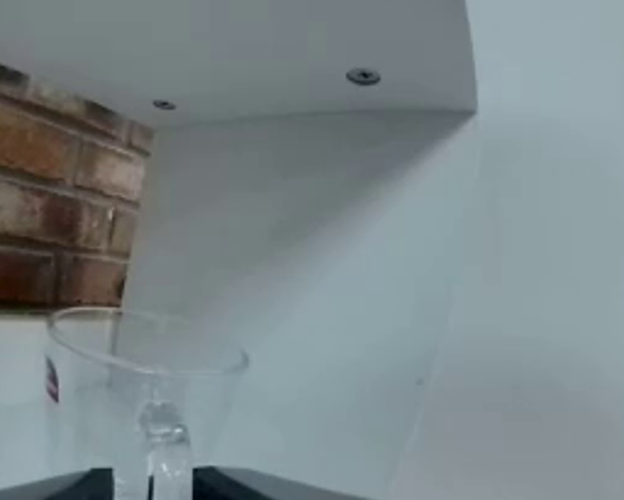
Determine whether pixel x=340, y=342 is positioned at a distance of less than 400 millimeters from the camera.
Yep

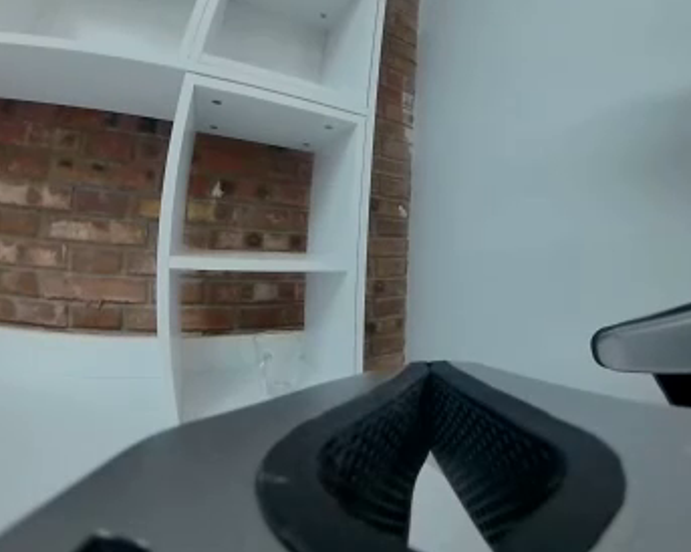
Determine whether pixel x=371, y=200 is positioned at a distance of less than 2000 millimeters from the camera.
Yep

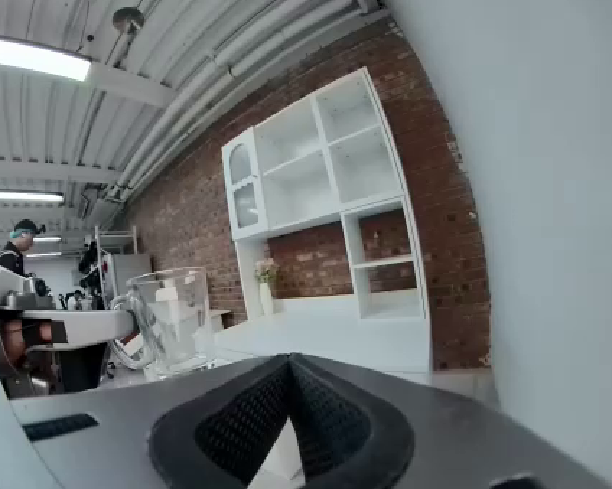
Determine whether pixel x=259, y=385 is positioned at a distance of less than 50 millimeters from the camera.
Nope

